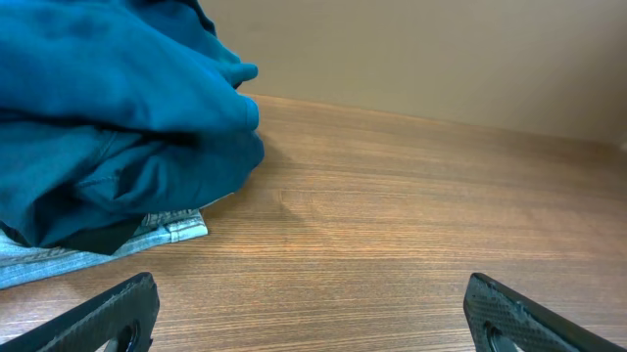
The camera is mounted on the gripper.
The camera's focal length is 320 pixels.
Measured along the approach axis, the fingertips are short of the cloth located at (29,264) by 107 mm.
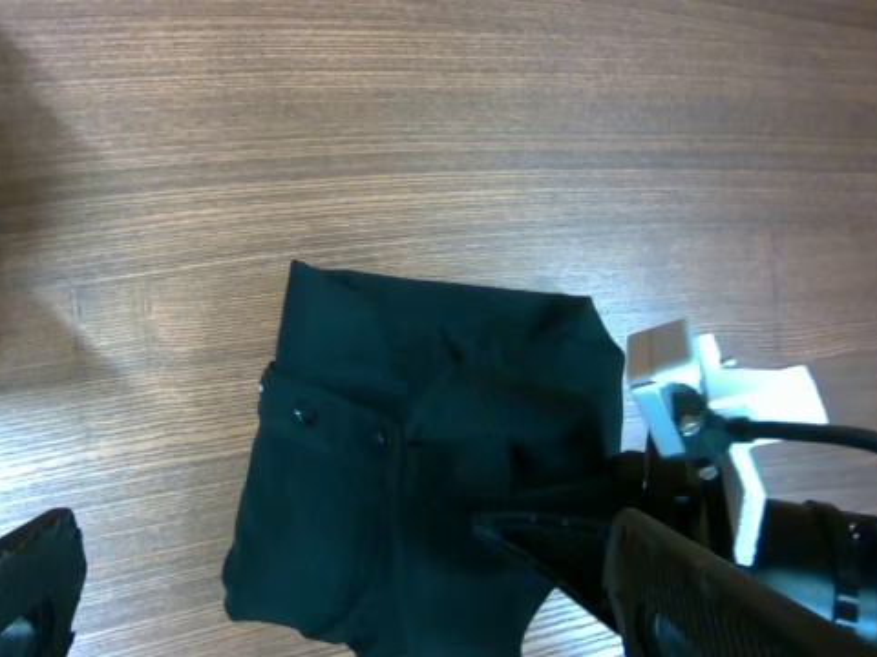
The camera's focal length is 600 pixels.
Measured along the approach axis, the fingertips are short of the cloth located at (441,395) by 174 mm.
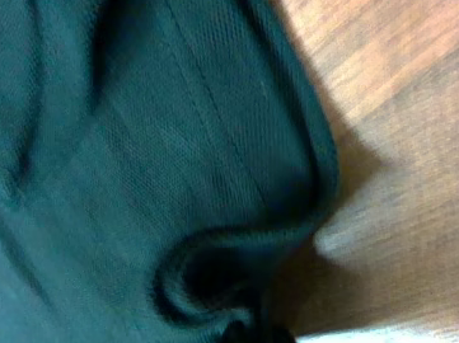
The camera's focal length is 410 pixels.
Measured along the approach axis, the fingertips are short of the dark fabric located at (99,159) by 24 mm.
